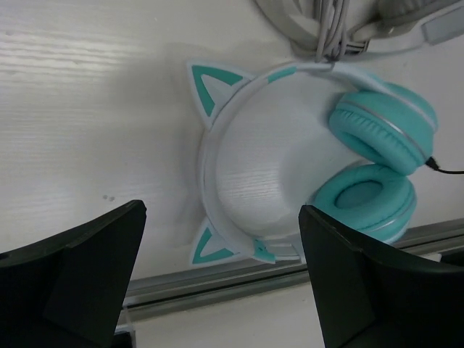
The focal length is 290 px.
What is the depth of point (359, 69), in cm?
21.4
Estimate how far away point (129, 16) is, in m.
0.191
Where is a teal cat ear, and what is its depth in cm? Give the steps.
Position in the image: (214, 83)
Opposite edges: (187, 64), (228, 100)
Size in pixels = √((228 − 187)² + (100 − 64)²) = 55 px
True size ≈ 3.8 cm
Distance from the camera = focal length × true size ÷ size in pixels = 290 × 3.8 ÷ 55 = 20.0 cm
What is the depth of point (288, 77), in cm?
24.2
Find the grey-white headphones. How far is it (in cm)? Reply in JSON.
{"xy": [408, 25], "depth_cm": 19.9}
